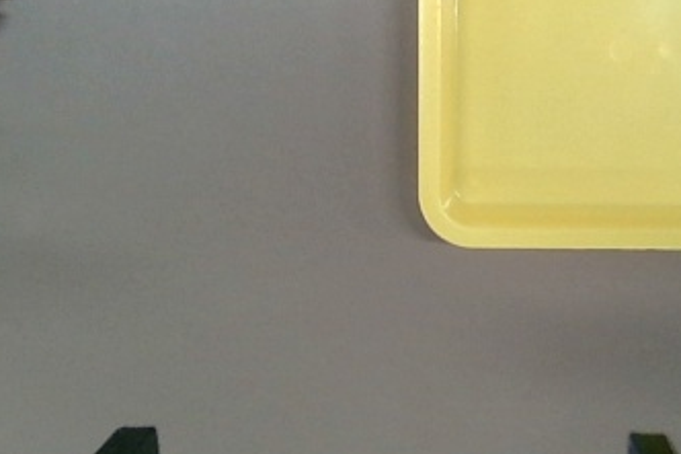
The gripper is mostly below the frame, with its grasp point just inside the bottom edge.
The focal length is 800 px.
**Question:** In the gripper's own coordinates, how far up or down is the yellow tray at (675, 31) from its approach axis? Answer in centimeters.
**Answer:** up: 10.2 centimeters

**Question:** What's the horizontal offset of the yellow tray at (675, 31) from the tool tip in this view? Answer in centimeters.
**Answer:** right: 16.5 centimeters

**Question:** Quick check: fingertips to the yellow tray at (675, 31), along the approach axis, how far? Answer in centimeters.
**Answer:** about 38.9 centimeters

